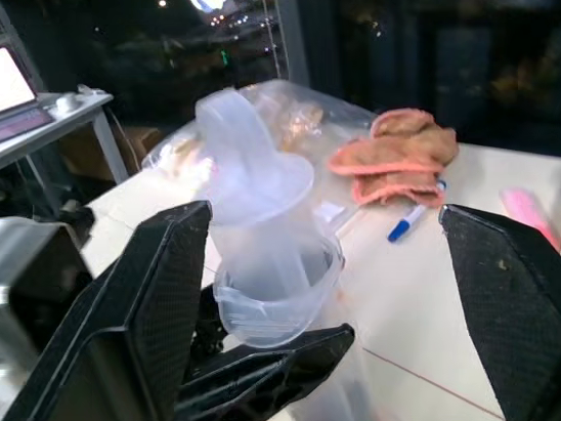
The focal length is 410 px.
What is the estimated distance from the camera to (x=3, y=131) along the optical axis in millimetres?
1181

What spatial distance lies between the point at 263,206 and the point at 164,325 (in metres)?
0.065

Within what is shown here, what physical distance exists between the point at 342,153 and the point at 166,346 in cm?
55.7

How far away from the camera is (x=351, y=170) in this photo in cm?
57.1

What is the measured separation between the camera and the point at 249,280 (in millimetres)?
130

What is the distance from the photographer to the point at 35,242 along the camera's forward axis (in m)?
0.142

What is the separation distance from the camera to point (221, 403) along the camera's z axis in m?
0.121

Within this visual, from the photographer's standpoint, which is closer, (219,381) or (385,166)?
(219,381)

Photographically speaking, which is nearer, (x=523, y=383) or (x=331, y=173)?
(x=523, y=383)

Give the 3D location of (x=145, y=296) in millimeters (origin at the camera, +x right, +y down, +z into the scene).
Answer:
(-21, 14, 65)

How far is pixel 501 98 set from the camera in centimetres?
96.9

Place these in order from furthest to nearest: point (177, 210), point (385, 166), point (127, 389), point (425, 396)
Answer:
1. point (385, 166)
2. point (425, 396)
3. point (177, 210)
4. point (127, 389)

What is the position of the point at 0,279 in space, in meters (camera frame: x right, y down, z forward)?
(-0.087, 0.021, 0.125)

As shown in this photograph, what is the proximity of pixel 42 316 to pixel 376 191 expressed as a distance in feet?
1.471

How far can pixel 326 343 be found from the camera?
0.119m

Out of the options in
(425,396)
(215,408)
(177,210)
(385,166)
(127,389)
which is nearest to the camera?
(127,389)

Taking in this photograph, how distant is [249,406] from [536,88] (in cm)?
105.0

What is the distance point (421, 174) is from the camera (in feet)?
1.750

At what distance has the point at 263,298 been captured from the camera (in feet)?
0.420

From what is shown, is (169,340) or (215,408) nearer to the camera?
(169,340)

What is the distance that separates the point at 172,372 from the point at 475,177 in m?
0.569

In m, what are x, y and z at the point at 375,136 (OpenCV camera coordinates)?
(0.147, -0.114, 0.624)
